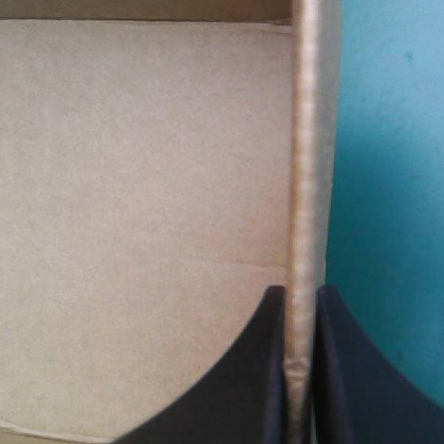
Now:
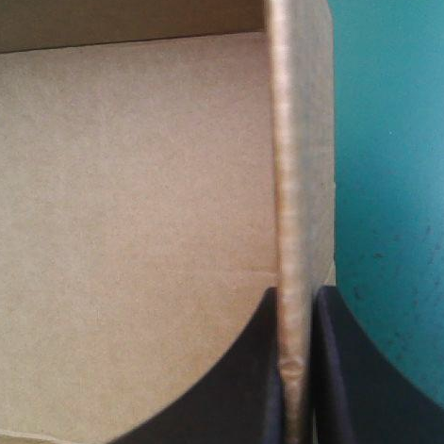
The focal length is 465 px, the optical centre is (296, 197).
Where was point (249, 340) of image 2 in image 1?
on the gripper
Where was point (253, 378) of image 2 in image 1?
on the gripper
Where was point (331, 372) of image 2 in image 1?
on the gripper
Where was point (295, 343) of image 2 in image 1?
moved
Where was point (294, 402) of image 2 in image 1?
moved
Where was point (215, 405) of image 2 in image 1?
on the gripper
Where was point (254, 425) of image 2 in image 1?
on the gripper
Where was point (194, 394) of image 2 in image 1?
on the gripper
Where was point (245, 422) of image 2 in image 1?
on the gripper
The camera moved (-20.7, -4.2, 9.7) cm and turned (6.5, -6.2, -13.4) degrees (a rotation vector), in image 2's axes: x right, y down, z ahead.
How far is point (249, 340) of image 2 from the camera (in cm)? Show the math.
Same point in image 1: it moves with the camera, so can't triangulate
Depth ≈ 9.0 cm
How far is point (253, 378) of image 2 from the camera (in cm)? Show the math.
Same point in image 1: it moves with the camera, so can't triangulate
Depth ≈ 7.7 cm
